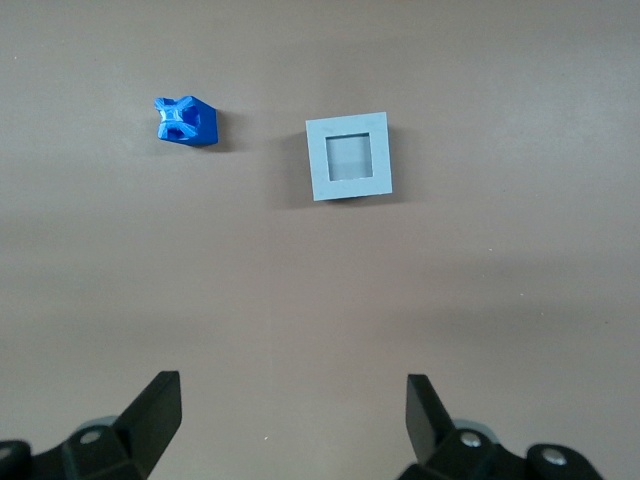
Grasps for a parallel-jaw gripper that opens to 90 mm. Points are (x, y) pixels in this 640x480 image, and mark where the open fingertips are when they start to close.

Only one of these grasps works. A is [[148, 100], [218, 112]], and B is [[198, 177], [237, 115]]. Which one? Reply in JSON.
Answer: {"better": "A", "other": "misses"}

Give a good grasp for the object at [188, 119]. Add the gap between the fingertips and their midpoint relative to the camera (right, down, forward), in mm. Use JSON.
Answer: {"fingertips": [[181, 88], [190, 153]], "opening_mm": 76, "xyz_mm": [-164, -141, 455]}

